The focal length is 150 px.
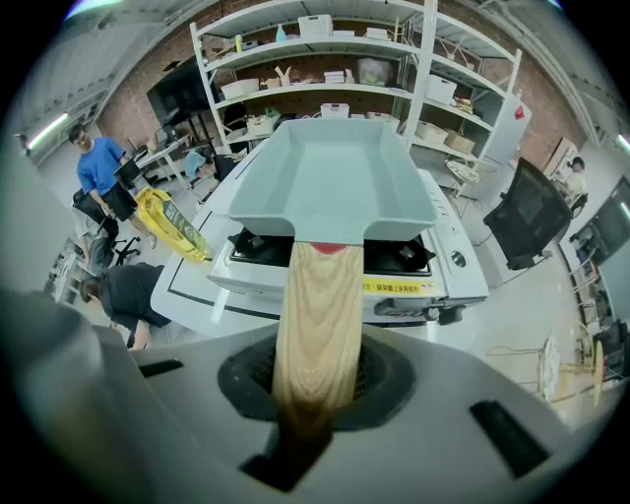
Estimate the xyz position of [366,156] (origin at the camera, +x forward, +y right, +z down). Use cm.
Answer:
(15.9, 5.8, -11.2)

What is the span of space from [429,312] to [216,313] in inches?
11.34

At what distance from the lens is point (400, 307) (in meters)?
0.125

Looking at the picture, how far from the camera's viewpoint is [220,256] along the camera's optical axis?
156 millimetres

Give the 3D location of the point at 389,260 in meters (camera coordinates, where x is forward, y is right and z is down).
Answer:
(0.144, 0.072, 0.012)

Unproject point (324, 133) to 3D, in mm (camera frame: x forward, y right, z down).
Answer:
(159, 7, -144)

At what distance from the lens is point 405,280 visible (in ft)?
0.432

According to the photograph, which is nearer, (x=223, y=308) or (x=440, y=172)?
(x=223, y=308)

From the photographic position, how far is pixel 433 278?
130 millimetres

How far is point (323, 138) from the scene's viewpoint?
164 millimetres

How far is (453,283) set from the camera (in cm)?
12.1

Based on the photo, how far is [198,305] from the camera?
0.203 m

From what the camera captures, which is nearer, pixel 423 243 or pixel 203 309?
pixel 423 243

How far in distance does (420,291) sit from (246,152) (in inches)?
106.35

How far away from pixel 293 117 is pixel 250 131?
19.21 inches

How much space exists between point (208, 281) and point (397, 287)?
0.950 ft

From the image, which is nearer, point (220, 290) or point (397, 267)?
point (397, 267)

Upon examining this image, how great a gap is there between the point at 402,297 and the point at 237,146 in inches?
97.83

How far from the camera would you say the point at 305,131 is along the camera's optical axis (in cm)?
15.8

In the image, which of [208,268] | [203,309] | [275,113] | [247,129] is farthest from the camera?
[247,129]

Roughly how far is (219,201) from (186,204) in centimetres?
236.5

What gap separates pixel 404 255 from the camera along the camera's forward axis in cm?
14.5

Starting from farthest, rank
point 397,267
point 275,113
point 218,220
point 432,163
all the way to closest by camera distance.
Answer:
point 432,163, point 275,113, point 218,220, point 397,267
